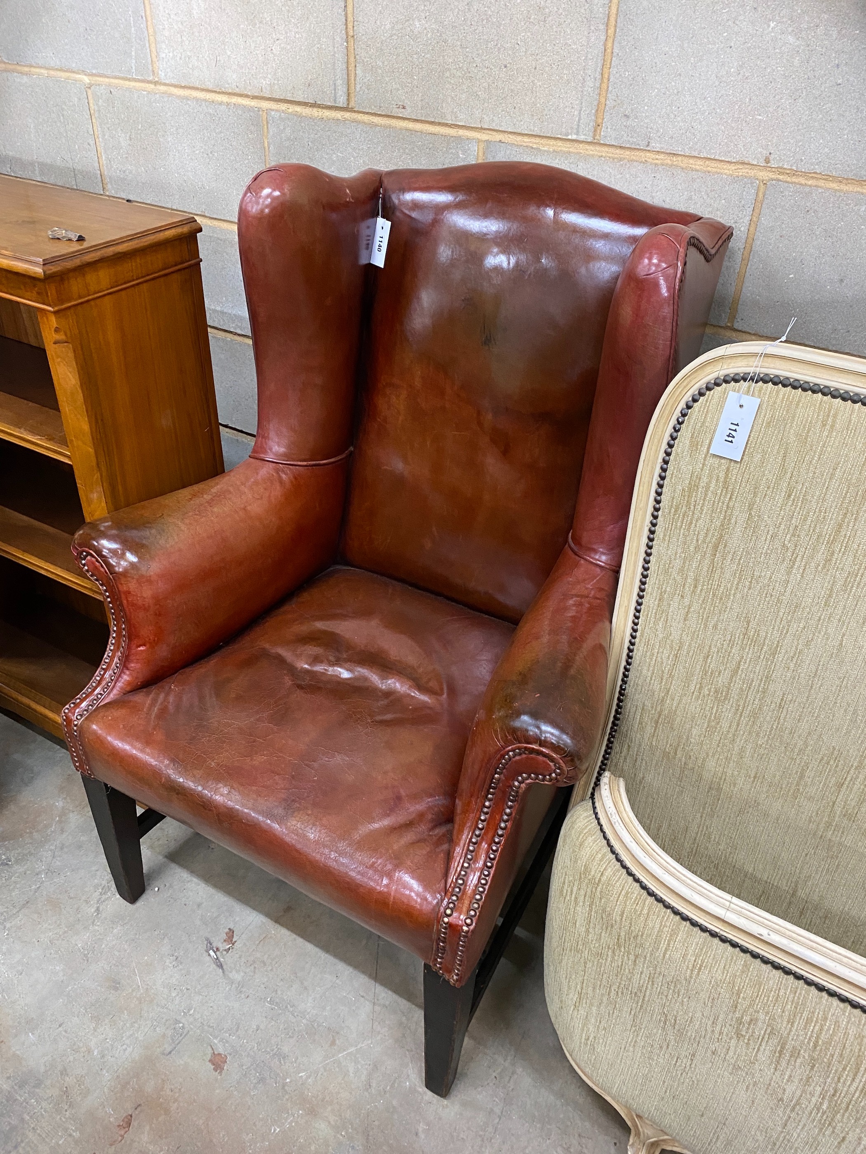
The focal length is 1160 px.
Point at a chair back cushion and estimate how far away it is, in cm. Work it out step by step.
Position in the image: (485, 374)
Edges: (440, 592), (527, 166)
Apparent size = sqrt((527 - 440)^2 + (592 - 166)^2) = 435 px
Real size: about 62.3 cm
Distance from the camera = focal length * real size / apparent size = 1160 * 62.3 / 435 = 166.1 cm
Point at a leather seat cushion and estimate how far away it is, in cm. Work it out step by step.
Position in the image: (320, 743)
Edges: (91, 768), (469, 726)
Apparent size = sqrt((469 - 91)^2 + (768 - 726)^2) = 380 px
Real size: about 49.8 cm
Distance from the camera = focal length * real size / apparent size = 1160 * 49.8 / 380 = 152.0 cm
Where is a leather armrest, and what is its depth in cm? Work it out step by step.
Position in the image: (524, 748)
Edges: (445, 973), (590, 561)
Apparent size = sqrt((590 - 445)^2 + (973 - 561)^2) = 437 px
Real size: about 50.5 cm
Distance from the camera = focal length * real size / apparent size = 1160 * 50.5 / 437 = 134.1 cm
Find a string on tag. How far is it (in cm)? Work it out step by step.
Position in the image: (760, 360)
Edges: (740, 407), (793, 316)
Apparent size = sqrt((793 - 740)^2 + (407 - 316)^2) = 105 px
Real size: about 11.6 cm
Distance from the camera = focal length * real size / apparent size = 1160 * 11.6 / 105 = 128.2 cm
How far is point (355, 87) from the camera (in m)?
1.81
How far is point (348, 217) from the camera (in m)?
1.63
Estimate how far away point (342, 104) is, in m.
1.83
